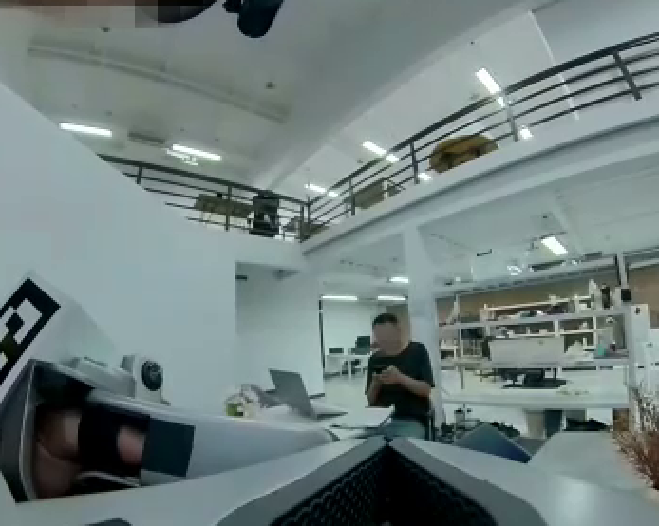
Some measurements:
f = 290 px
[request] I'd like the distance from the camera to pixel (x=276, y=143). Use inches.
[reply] Roughly 248.1 in.
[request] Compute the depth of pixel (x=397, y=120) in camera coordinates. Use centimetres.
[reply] 564.4 cm.
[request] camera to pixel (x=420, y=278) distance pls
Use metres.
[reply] It's roughly 3.101 m from the lens.
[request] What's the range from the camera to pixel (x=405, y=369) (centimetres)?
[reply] 169.7 cm, roughly.
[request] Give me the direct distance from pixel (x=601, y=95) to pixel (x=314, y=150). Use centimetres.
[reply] roughly 484.8 cm
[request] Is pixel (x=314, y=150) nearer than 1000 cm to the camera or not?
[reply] Yes
